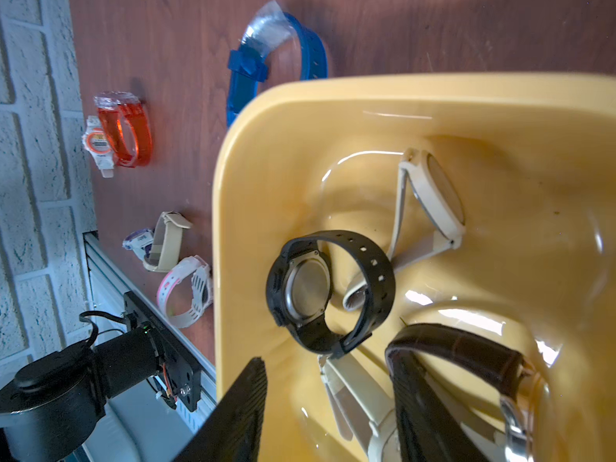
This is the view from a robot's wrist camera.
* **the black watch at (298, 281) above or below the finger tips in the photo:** above
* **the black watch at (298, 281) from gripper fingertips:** 57 mm
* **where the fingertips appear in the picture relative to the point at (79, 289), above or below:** below
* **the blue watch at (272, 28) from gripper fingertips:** 168 mm
